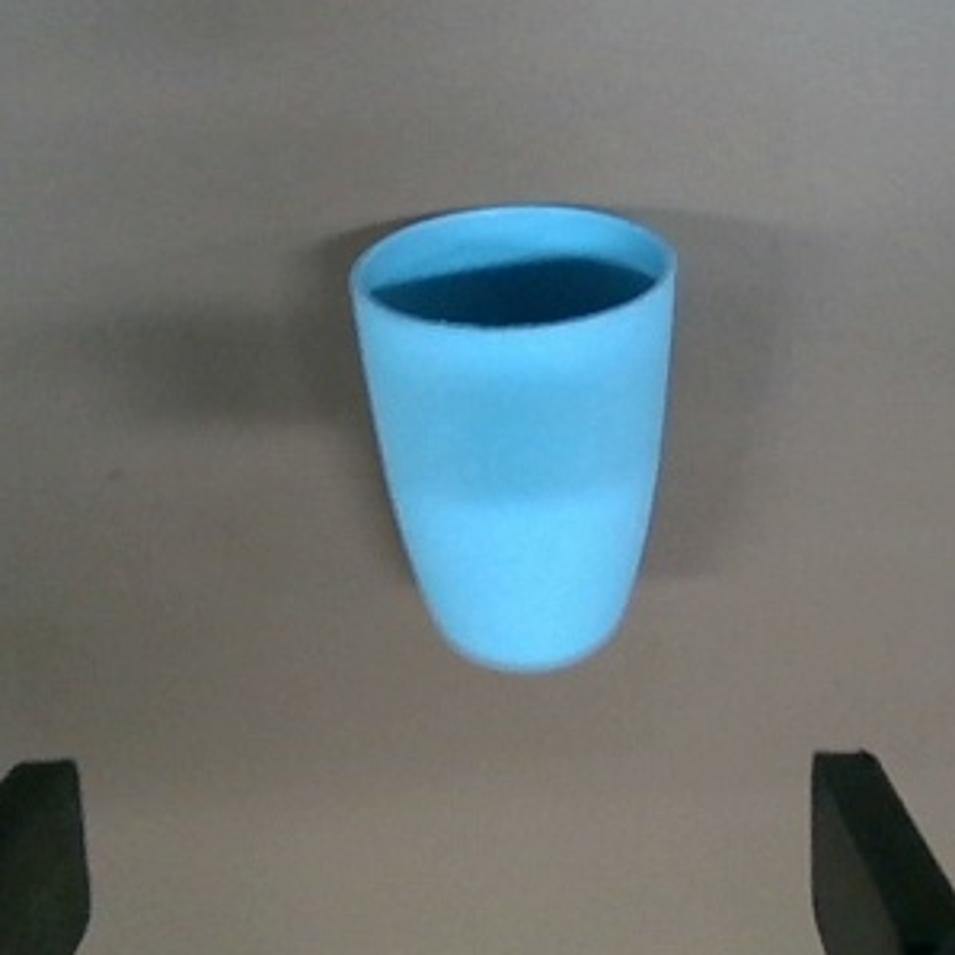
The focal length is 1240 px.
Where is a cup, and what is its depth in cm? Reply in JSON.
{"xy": [512, 499], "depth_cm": 28.6}
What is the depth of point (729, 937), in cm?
42.1
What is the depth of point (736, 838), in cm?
40.4
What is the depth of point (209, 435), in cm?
35.0
